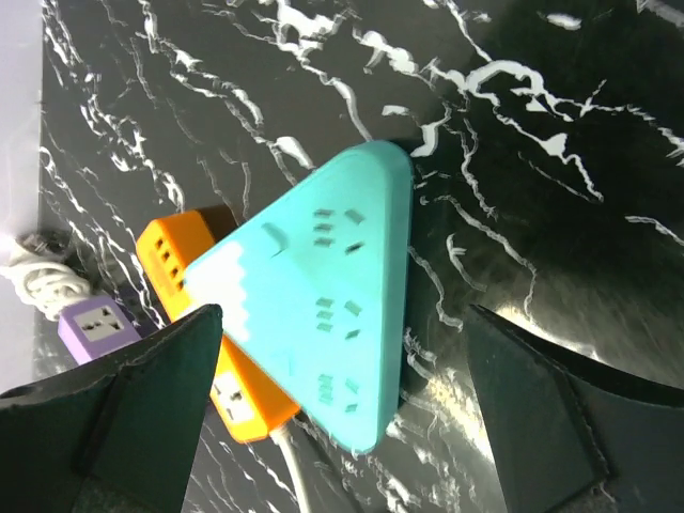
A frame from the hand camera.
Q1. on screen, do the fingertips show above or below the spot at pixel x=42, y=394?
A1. Above

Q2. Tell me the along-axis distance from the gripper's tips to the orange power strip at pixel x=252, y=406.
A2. 1.9 cm

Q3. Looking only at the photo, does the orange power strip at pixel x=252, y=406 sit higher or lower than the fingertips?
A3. Lower

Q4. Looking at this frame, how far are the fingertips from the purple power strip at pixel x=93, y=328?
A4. 34.7 cm

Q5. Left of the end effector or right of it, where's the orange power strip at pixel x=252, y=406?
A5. Left

